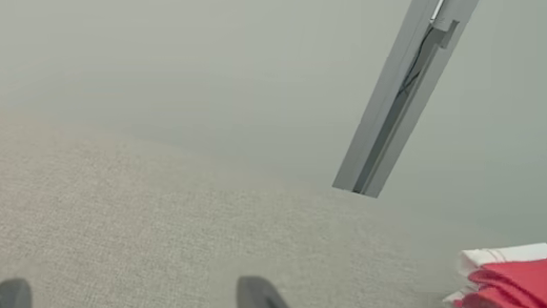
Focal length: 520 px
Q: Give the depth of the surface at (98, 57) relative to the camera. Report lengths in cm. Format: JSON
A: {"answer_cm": 71.3}
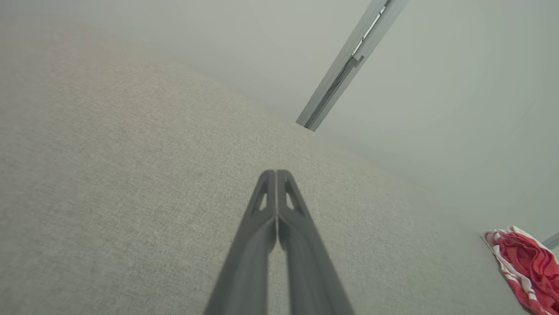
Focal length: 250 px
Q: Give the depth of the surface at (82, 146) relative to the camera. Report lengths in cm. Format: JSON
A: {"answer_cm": 18.9}
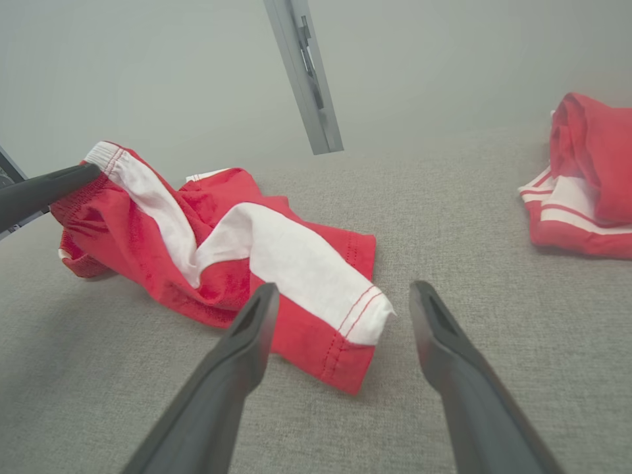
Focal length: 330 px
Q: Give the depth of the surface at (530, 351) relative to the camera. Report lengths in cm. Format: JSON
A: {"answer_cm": 13.9}
